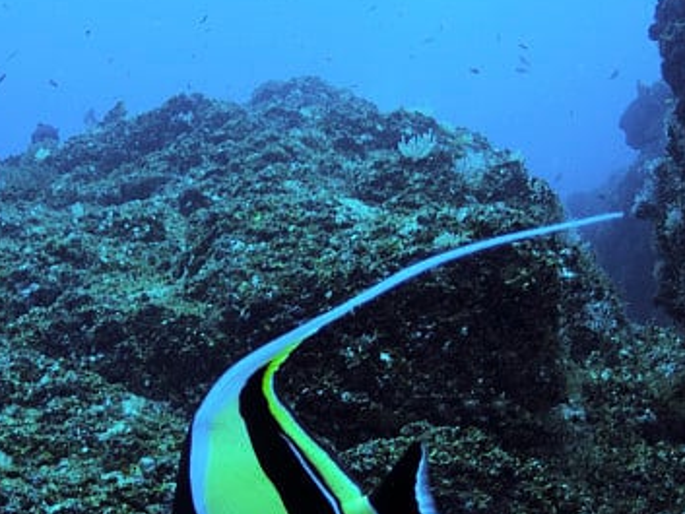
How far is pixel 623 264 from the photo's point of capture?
12.1m

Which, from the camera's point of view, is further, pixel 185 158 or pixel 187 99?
pixel 187 99

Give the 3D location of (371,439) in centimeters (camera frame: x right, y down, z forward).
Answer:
(11, 77, 345)

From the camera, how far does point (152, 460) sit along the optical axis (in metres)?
3.36

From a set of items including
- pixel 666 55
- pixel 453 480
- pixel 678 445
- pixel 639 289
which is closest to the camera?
pixel 453 480

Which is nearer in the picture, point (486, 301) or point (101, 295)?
point (486, 301)

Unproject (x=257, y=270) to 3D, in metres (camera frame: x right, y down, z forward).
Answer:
(-0.48, 0.07, 4.32)

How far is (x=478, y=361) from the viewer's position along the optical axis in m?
3.63

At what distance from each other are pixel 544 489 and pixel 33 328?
3138 mm

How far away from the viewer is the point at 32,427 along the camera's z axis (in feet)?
12.1

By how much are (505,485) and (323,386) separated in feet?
2.71

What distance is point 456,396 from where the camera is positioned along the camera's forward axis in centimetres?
356

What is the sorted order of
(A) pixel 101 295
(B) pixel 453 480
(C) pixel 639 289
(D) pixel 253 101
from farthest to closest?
(D) pixel 253 101 → (C) pixel 639 289 → (A) pixel 101 295 → (B) pixel 453 480

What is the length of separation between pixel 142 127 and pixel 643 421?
33.3 ft

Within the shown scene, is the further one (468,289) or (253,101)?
(253,101)

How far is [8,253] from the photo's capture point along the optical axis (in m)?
5.90

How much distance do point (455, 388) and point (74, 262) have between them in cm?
333

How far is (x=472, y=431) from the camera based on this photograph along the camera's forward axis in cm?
343

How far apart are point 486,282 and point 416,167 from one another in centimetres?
424

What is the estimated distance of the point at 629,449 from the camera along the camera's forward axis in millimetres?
3686

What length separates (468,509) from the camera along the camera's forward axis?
3.12 meters

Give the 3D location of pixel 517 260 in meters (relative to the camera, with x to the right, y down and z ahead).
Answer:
(0.75, 0.02, 3.69)

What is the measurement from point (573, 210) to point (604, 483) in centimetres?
1686
